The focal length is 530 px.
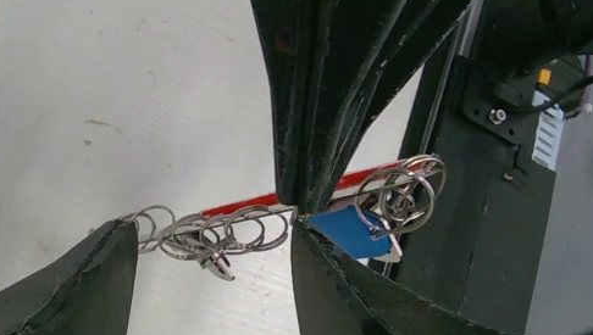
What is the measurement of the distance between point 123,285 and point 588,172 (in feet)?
1.78

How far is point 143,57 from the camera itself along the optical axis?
39.3 centimetres

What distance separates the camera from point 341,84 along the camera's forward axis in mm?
126

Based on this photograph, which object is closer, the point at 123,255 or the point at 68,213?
the point at 123,255

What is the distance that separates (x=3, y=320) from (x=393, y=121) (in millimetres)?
429

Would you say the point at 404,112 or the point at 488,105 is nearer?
the point at 404,112

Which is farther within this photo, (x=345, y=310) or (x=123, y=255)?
(x=123, y=255)

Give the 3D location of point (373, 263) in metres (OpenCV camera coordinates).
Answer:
(0.060, 0.077, 0.440)

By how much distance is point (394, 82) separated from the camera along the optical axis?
15.5 cm

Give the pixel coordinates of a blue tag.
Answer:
(349, 232)

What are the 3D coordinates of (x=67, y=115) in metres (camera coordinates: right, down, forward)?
(-0.163, -0.038, 0.359)

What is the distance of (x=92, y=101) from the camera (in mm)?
369

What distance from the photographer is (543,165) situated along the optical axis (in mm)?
537

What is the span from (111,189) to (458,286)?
29.6 cm

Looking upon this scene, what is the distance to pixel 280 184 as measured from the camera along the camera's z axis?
151mm

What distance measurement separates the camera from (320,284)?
0.11 metres

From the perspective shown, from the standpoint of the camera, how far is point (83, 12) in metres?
0.38

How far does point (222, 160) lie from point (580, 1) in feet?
1.01
